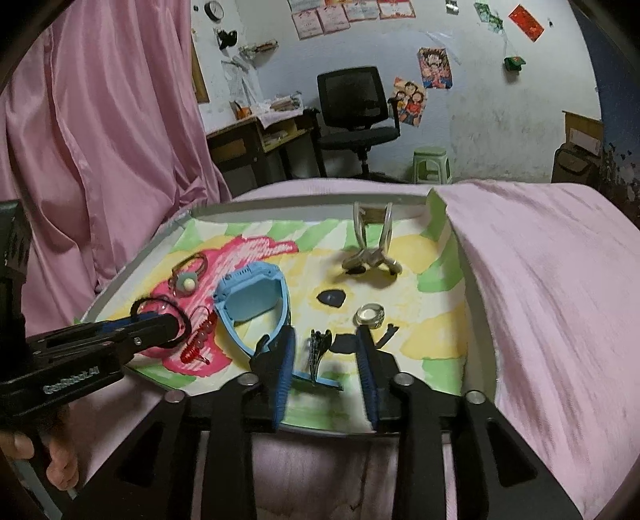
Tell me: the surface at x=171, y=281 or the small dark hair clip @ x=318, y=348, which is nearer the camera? the small dark hair clip @ x=318, y=348
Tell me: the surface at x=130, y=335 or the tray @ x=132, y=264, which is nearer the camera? the surface at x=130, y=335
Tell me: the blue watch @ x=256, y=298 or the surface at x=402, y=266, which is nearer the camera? the blue watch @ x=256, y=298
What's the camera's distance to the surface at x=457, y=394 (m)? Estimated at 0.110 meters.
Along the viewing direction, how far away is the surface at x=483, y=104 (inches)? The depth is 51.6 inches.
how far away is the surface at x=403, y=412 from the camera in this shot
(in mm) It's roughly 61 millimeters from the lens.
